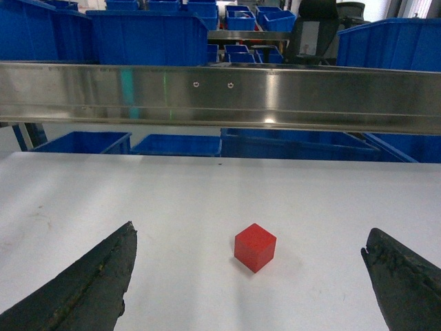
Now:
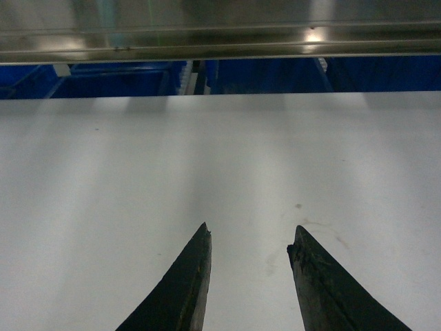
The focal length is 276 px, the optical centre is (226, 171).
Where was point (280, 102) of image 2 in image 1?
[251, 160]
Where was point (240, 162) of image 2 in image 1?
[222, 187]
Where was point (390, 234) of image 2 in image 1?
[320, 225]
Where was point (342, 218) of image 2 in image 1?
[288, 216]
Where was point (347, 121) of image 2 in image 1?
[295, 171]
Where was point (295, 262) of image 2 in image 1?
on the gripper
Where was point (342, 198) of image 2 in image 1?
[289, 207]
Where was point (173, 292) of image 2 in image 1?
on the gripper
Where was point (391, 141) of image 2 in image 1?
[324, 182]
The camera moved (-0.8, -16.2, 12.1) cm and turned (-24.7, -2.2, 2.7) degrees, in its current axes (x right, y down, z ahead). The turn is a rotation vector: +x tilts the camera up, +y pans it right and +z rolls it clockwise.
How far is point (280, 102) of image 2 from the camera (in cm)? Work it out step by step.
Match in image 1: (251, 160)
Lens distortion: small
With the camera's turn undone = (251, 160) rotated by (24.7, 2.2, -2.7) degrees = (262, 28)
Shift in y = 28 - 102 = -74 px
Pixels from centre = 28 - 171 = -143 px
Depth = (focal length × move down - pixels from centre × move ahead) / shift = (276 × (-16.2) - (-143) × 12.1) / (-74) = (-4471.2 - (-1730.3)) / (-74) = -2740.9 / (-74) = 37.0 cm
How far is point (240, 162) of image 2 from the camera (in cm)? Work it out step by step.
Match in image 1: (222, 187)
Lens distortion: small
With the camera's turn undone = (222, 187) rotated by (24.7, 2.2, -2.7) degrees = (231, 63)
Shift in y = 63 - 162 = -99 px
Pixels from centre = 63 - 171 = -108 px
Depth = (focal length × move down - pixels from centre × move ahead) / shift = (276 × (-16.2) - (-108) × 12.1) / (-99) = (-4471.2 - (-1306.8)) / (-99) = -3164.4 / (-99) = 32.0 cm
